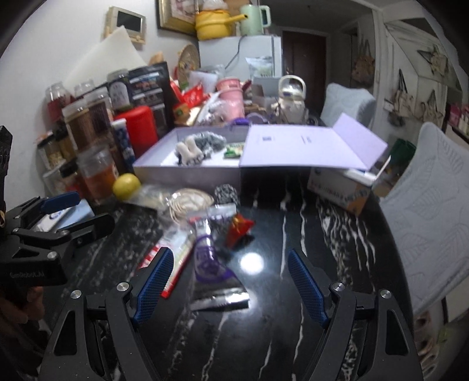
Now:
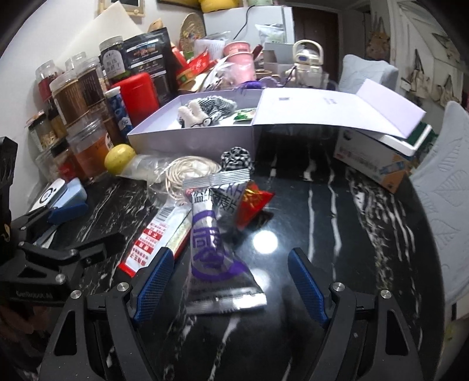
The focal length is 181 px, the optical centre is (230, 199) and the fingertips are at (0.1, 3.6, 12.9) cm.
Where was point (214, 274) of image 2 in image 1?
[212, 278]
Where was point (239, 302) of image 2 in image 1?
[229, 298]
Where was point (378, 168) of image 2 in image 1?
[344, 197]
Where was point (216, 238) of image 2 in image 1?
[213, 253]
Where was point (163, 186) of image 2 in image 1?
[167, 213]
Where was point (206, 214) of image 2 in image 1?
[206, 236]
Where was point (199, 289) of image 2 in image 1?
[200, 290]
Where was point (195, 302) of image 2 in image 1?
[197, 301]
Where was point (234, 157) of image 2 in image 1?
[224, 194]
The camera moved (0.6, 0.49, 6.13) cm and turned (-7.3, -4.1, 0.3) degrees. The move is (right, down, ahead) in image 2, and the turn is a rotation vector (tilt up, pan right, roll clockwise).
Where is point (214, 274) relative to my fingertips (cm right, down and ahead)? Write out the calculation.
Match in image 1: (212, 278)
Lens distortion: too large to triangulate
Depth by eye ≈ 12.1 cm
Right of the camera ≈ -1.2 cm
Down from the camera ≈ 5.3 cm
Offset = (right, down, depth) - fingertips = (-1.2, 5.3, 12.1) - (0.1, 3.6, 12.9) = (-1.3, 1.7, -0.8) cm
Would closing now pinch that exact spot? maybe
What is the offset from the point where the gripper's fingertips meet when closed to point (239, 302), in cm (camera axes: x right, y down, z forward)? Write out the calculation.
Match in image 1: (229, 298)
Lens distortion: too large to triangulate
Depth by eye ≈ 11.9 cm
Right of the camera ≈ 0.6 cm
Down from the camera ≈ 7.6 cm
Offset = (right, down, depth) - fingertips = (0.6, 7.6, 11.9) - (0.1, 3.6, 12.9) = (0.5, 4.0, -1.0) cm
Would closing now pinch that exact spot? no
